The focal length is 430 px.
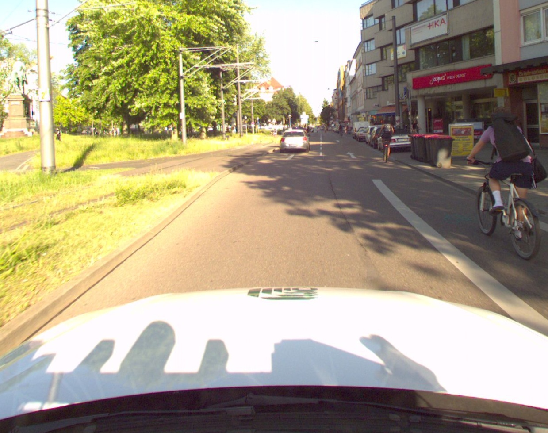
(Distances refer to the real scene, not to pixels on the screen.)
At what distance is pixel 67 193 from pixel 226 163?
320 inches

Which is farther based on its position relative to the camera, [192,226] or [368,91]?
[368,91]

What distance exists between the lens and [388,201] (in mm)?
8805

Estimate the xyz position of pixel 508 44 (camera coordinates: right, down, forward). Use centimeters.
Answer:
(1096, -780, 1873)

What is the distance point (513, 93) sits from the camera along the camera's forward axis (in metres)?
19.2

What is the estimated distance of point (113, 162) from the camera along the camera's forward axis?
2227cm

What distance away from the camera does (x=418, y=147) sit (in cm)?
1684

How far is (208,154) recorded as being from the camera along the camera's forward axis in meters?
25.8

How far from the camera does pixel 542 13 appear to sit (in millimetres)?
17073

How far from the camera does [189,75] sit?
28703 millimetres

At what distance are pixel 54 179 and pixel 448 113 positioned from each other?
4217cm

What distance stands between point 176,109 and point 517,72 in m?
23.5

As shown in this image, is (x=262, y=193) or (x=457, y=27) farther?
(x=457, y=27)

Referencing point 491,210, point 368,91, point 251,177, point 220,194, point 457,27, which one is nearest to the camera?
point 491,210

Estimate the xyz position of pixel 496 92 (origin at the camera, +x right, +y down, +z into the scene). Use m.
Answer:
(10.36, -5.64, 19.16)

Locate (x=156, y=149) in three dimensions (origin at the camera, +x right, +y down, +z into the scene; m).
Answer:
(-6.87, -3.88, 24.88)

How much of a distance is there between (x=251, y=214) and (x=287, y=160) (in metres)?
12.3

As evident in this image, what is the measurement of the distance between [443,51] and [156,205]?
3375 cm

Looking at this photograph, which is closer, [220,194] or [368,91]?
[220,194]

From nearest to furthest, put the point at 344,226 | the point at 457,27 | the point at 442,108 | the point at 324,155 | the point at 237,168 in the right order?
1. the point at 344,226
2. the point at 237,168
3. the point at 324,155
4. the point at 457,27
5. the point at 442,108

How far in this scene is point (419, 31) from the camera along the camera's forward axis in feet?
105

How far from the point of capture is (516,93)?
19.2m

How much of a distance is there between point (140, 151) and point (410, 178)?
1725 centimetres
